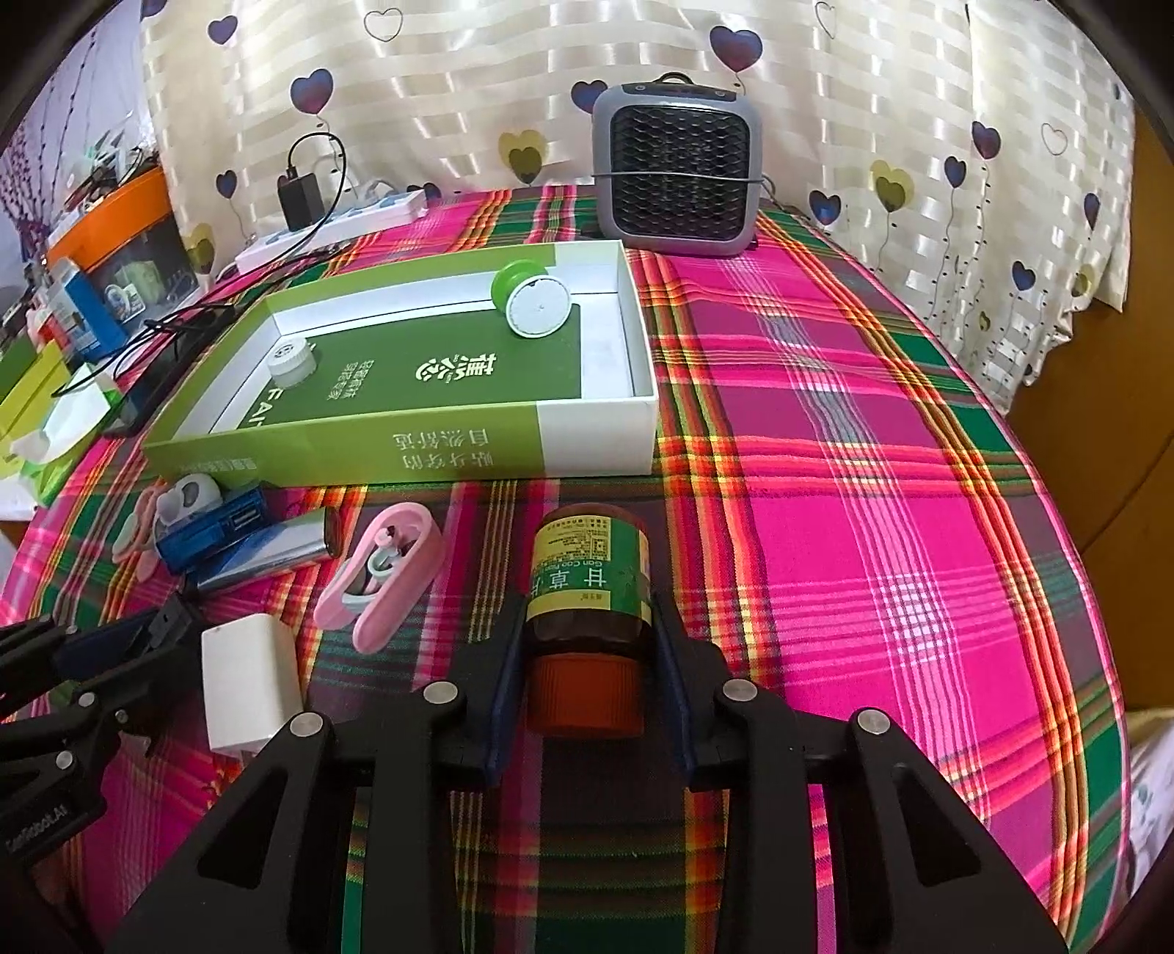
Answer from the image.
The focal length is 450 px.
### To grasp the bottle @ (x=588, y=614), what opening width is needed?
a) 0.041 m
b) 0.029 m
b

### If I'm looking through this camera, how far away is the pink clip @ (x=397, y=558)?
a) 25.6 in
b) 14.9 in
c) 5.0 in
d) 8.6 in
c

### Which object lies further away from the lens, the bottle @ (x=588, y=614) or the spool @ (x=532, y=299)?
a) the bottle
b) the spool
b

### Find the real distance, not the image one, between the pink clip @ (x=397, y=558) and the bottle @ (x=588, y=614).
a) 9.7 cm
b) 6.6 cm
b

